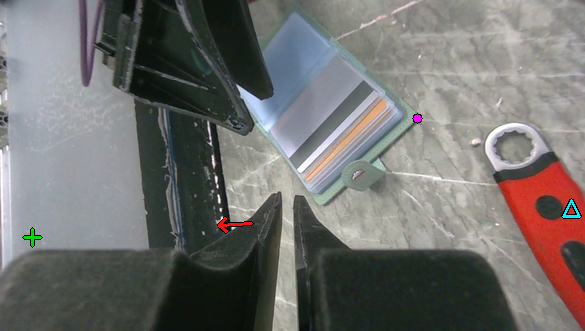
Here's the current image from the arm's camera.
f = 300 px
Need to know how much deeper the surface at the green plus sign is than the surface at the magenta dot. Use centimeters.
Around 26.8 cm
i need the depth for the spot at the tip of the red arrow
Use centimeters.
Around 30.5 cm
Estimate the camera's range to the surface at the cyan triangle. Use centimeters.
Around 16.7 cm
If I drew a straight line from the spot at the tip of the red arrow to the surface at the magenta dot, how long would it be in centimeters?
Around 21.2 cm
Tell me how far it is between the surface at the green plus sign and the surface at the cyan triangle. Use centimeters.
Around 68.4 cm
